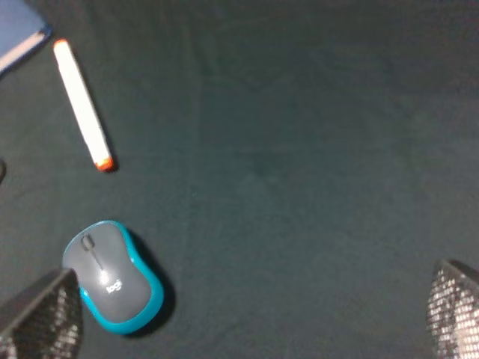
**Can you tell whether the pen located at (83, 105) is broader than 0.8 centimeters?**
Yes.

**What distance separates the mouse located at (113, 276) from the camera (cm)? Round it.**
About 35 centimeters from the camera.

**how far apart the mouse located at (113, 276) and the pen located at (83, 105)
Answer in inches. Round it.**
~7 inches

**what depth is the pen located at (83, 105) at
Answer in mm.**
Approximately 436 millimeters.

